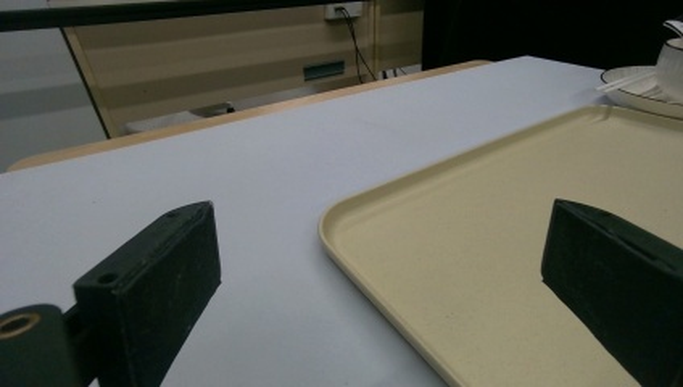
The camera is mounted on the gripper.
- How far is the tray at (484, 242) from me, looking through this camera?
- 219 millimeters
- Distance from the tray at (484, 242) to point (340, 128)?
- 217 millimeters
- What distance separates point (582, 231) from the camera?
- 80 millimeters
